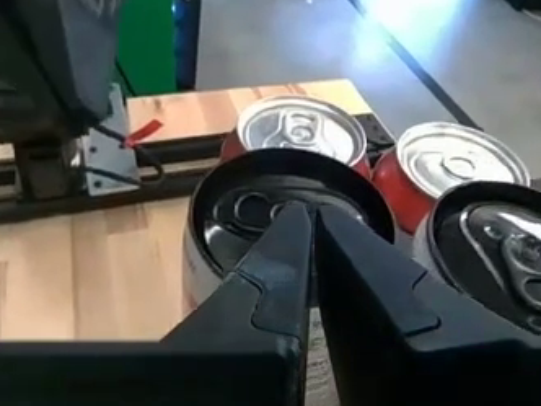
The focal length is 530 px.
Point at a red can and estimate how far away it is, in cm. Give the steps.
Position in the image: (287, 121)
Endpoints: (236, 125), (366, 140)
Span in the image = sqrt((366 - 236)^2 + (140 - 125)^2) = 131 px
Physical span: about 5.5 cm
Distance from the camera = focal length * physical span / span in the image = 530 * 5.5 / 131 = 22.3 cm
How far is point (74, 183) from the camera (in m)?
0.512
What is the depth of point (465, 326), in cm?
6.1
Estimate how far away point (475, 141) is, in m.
0.232
